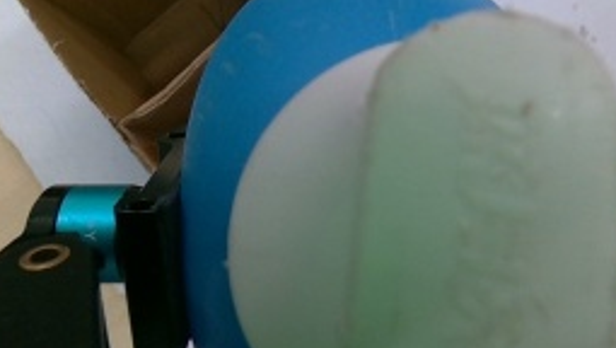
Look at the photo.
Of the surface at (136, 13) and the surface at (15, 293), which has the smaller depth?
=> surface at (15, 293)
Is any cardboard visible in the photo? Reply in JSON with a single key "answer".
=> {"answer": "yes"}
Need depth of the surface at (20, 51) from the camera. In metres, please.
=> 0.428
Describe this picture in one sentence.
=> A pale green rounded bar with raised or carved lettering is seen close up in front of a blue and white round object, with a black and teal mechanical part at the left and an open cardboard box behind.
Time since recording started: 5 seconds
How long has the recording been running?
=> 5 seconds
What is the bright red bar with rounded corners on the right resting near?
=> The bar on the right is pale green, not red, and it is in front of a blue and white round object.
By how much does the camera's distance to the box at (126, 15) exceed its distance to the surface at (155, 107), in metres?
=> 0.123
